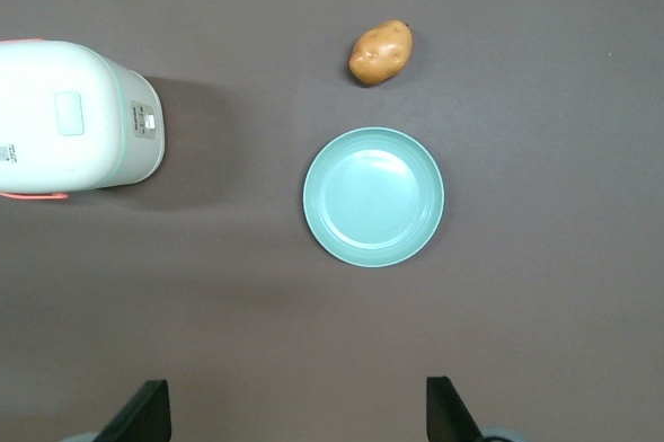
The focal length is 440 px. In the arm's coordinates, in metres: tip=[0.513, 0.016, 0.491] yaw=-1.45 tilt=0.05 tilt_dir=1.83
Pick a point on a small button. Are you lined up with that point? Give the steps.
Small button: at (70, 116)
Where the gripper would land: (341, 215)
Error right in the picture ≈ -0.279 m
Error up in the picture ≈ 0.132 m
Picture right, in the arm's axes = (cos(yaw), sin(yaw)) = (cos(-1.45), sin(-1.45)) = (0.121, -0.993)
Picture up, in the arm's axes = (-sin(yaw), cos(yaw)) = (0.993, 0.121)
Move = error right · picture right + error up · picture up = -0.279 · (0.121, -0.993) + 0.132 · (0.993, 0.121) = (0.097, 0.293) m
New position = tip + move = (0.513, 0.016) + (0.097, 0.293) = (0.610, 0.309) m
Length of the move = √(0.097² + 0.293²) = 0.309 m
Lined up (within 0.02 m)? 0.309 ≥ 0.02, so no
